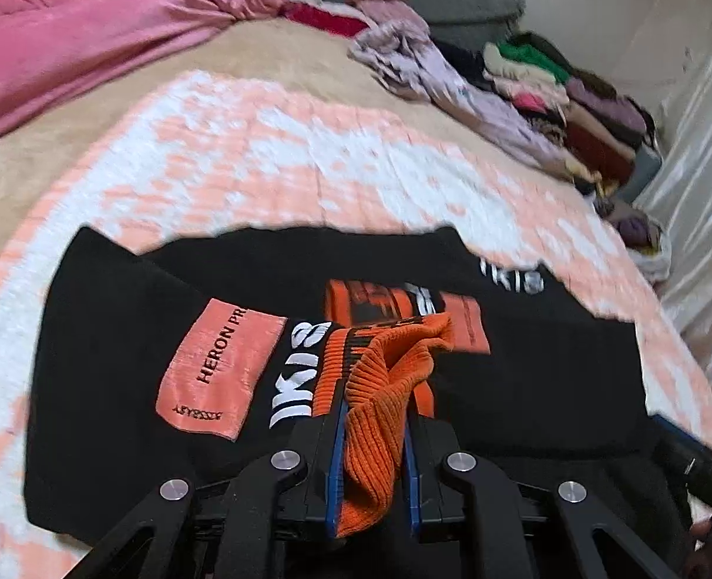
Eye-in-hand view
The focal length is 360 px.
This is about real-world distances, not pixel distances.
- Distance (the spot at pixel x=370, y=419, the spot at pixel x=569, y=40): 249.0 cm
- camera-to-spot at pixel x=396, y=81 distance: 73.3 cm
- range to the spot at pixel x=86, y=261: 16.0 cm
- depth to the spot at pixel x=488, y=207: 45.2 cm
- the spot at pixel x=569, y=40 depth (from camera): 152.9 cm
